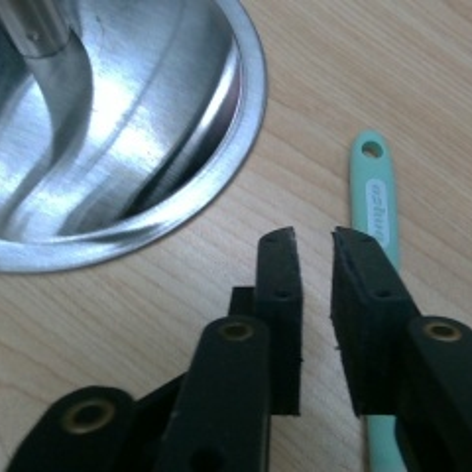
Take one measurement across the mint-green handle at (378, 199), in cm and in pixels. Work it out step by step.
Physical size ~ 1.5 cm
Edge pixels: (353, 201), (396, 198)
Size in the image = sqrt((396 - 353)**2 + (201 - 198)**2) = 43 px
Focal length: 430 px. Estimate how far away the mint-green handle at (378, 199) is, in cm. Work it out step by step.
Distance from the camera = focal length * physical size / size in the image = 430 * 1.5 / 43 = 15.0 cm
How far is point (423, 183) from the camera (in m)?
0.15
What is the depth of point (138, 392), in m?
0.12
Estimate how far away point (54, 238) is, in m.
0.13
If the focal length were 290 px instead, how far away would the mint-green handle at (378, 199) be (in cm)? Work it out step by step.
Distance from the camera = focal length * physical size / size in the image = 290 * 1.5 / 43 = 10.1 cm
